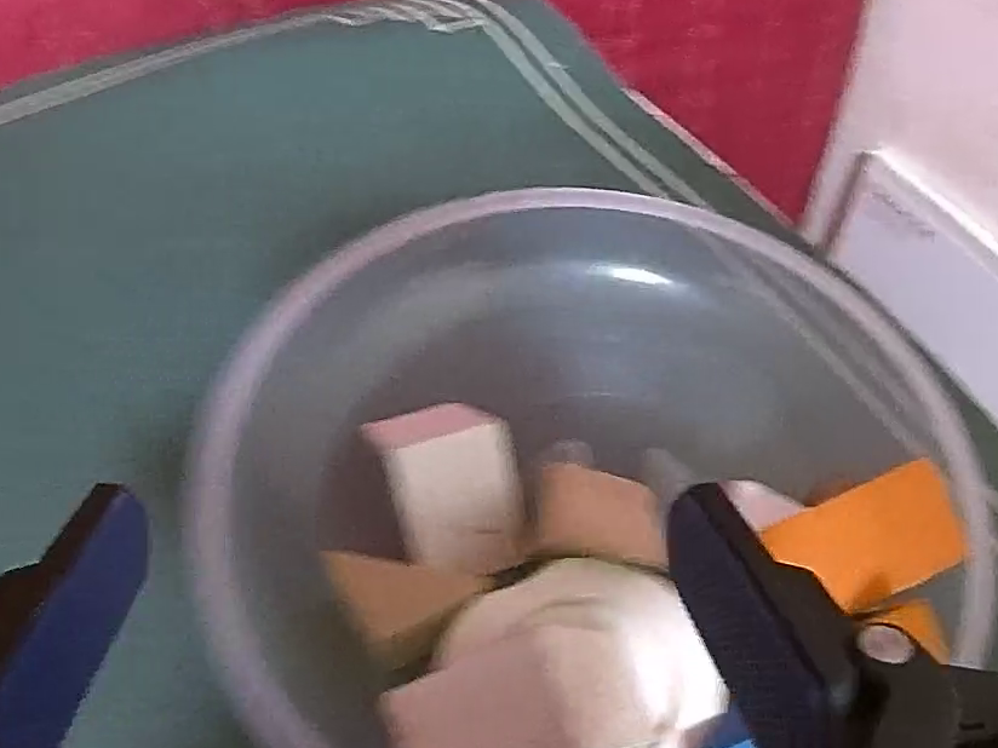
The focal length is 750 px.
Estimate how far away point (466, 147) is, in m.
0.34
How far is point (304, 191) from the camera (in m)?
0.32
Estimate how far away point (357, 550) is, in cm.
19.6
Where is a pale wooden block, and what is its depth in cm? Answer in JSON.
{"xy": [451, 459], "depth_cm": 18.9}
